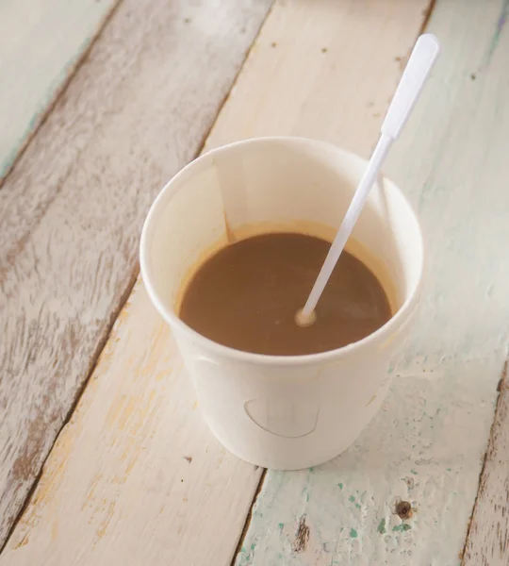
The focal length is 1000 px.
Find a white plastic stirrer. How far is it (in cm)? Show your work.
Location: (378, 155)
Opposite edges: (302, 324), (432, 36)
Span in pixels = sqrt((432 - 302)**2 + (324 - 36)**2) = 316 px
Physical span ~ 9.2 cm
Depth = focal length * physical span / span in pixels = 1000 * 9.2 / 316 = 29.1 cm
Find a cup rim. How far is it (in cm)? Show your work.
Location: (264, 357)
Opposite edges: (142, 229), (411, 314)
Span in pixels = sqrt((411 - 142)**2 + (314 - 229)**2) = 282 px
Physical span ~ 8.0 cm
Depth = focal length * physical span / span in pixels = 1000 * 8.0 / 282 = 28.4 cm
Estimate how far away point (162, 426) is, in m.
0.368
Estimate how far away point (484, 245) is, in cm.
40.9
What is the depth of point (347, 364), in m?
0.283
